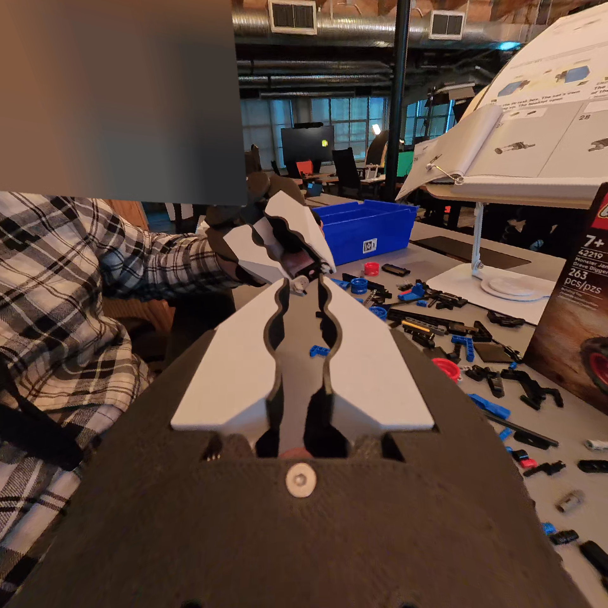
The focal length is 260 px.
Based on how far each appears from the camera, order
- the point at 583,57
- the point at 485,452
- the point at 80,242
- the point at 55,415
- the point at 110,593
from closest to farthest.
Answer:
the point at 110,593, the point at 485,452, the point at 55,415, the point at 80,242, the point at 583,57

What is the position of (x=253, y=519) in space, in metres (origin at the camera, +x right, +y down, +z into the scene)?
(-0.009, 0.037, 0.044)

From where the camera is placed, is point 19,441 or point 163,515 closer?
point 163,515

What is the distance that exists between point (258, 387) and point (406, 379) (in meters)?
0.043

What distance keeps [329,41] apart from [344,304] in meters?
5.698

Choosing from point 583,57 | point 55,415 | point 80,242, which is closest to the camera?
point 55,415

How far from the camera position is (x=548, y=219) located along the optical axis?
5.616 ft

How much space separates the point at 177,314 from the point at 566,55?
2.343 feet

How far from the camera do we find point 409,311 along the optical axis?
41.0 centimetres

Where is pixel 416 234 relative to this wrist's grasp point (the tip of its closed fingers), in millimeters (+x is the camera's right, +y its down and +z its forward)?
(344, -199, 631)

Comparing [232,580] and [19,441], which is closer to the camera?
[232,580]

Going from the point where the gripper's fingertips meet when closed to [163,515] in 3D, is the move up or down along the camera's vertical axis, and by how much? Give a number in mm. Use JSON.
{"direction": "down", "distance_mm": 52}

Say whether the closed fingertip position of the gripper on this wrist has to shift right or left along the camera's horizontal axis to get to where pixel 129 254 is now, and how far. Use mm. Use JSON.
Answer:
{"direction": "left", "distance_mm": 253}

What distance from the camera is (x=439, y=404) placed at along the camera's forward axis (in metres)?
0.068

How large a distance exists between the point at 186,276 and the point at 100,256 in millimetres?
107

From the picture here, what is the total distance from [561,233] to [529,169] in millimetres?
2062

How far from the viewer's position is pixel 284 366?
0.322 metres

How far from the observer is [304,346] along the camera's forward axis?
35.3 centimetres

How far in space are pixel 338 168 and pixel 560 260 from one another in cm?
269.4

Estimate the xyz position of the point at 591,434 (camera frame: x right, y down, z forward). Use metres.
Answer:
(0.245, 0.112, 0.218)

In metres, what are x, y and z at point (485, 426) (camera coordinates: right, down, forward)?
(0.045, 0.030, 0.063)

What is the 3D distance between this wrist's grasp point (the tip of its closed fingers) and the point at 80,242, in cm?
29.3

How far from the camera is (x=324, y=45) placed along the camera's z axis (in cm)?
410.9

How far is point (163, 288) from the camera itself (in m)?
0.403

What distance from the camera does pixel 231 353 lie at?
0.274 ft

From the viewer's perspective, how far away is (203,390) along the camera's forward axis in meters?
0.071

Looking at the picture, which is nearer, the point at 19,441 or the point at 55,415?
the point at 19,441
